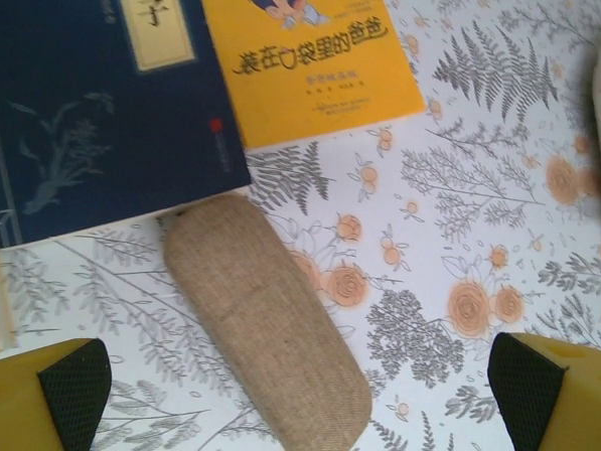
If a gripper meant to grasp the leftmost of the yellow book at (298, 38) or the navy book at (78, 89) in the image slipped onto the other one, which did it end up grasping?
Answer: The yellow book.
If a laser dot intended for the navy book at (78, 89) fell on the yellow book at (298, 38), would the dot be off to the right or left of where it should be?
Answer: Right.
